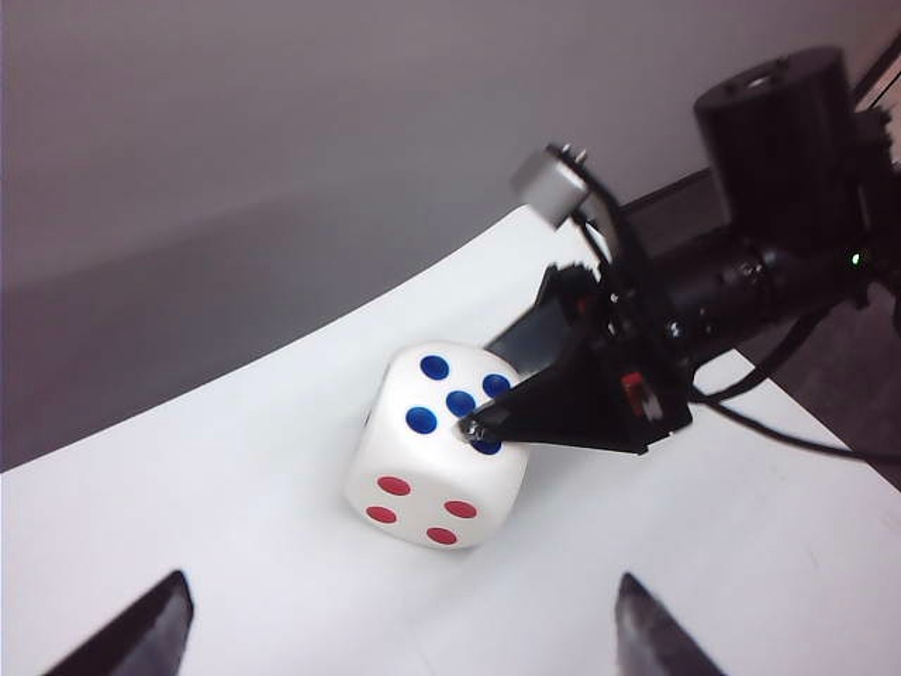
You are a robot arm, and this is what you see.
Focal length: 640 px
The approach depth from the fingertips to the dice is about 16.1 centimetres.
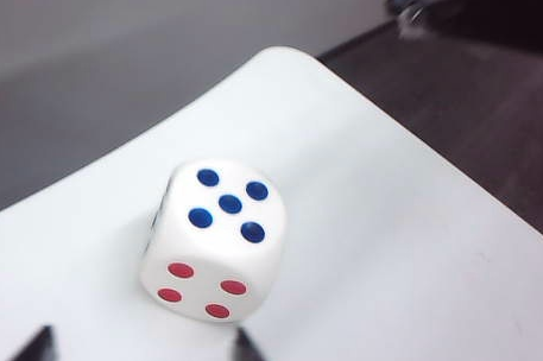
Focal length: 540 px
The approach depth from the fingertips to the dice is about 19.0 centimetres.
